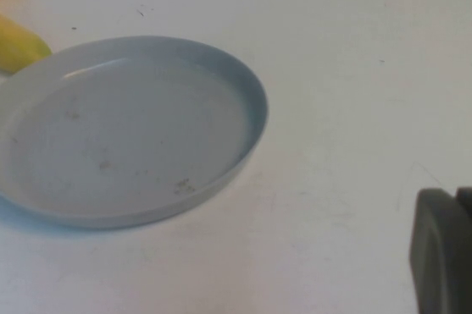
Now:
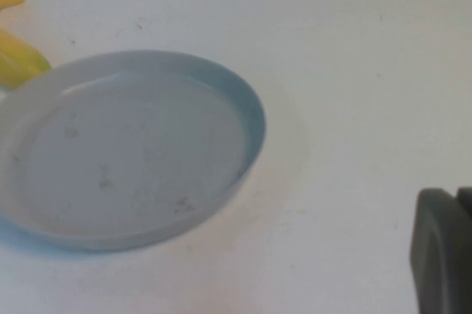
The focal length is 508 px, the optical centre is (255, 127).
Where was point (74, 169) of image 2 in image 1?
[74, 151]
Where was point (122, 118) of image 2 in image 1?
[122, 103]
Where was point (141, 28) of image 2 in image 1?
[142, 15]
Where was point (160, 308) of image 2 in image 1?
[159, 288]
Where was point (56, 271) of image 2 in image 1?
[54, 250]
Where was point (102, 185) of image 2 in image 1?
[101, 167]
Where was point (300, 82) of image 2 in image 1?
[302, 69]
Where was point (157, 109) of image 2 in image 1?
[157, 94]
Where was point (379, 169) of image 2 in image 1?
[381, 155]
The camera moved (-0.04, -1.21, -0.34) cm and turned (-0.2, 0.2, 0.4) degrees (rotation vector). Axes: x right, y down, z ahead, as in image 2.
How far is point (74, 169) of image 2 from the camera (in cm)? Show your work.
Same point in image 1: (74, 151)
Lens distortion: small
Corrected for the turn = (74, 151) rotated by (0.2, -0.2, -0.4) degrees = (72, 151)
Parallax in y = 151 - 169 = -18 px
Pixels from centre = 151 - 127 = 24 px
Depth = (focal length * move down - pixels from centre * move ahead) / parallax = (508 * (-1.21) - 24 * (-0.34)) / (-18) = (-614.68 - (-8.16)) / (-18) = -606.52 / (-18) = 33.7 cm
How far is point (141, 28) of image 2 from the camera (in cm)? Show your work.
Same point in image 1: (142, 15)
Lens distortion: small
Corrected for the turn = (142, 15) rotated by (0.2, -0.2, -0.4) degrees = (139, 14)
Parallax in y = 14 - 28 = -14 px
Pixels from centre = 14 - 127 = -113 px
Depth = (focal length * move down - pixels from centre * move ahead) / parallax = (508 * (-1.21) - (-113) * (-0.34)) / (-14) = (-614.68 - 38.42) / (-14) = -653.1 / (-14) = 46.6 cm
